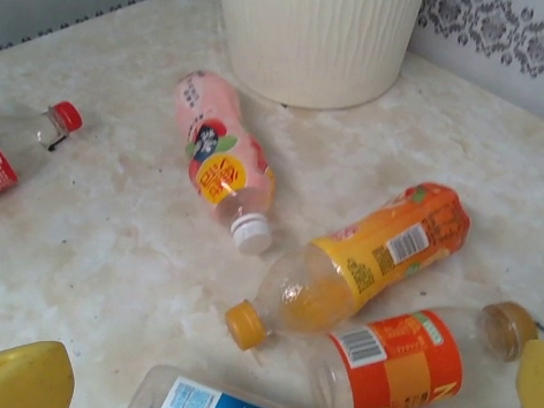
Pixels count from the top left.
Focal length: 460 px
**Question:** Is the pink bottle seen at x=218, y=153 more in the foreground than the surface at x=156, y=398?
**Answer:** No

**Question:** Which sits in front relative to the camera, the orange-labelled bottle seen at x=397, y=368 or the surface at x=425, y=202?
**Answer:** The orange-labelled bottle seen at x=397, y=368

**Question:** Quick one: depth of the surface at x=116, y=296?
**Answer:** 0.366m

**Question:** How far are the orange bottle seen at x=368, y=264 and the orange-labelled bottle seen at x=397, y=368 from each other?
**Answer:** 0.075m

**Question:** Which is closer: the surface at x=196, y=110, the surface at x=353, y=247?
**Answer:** The surface at x=353, y=247

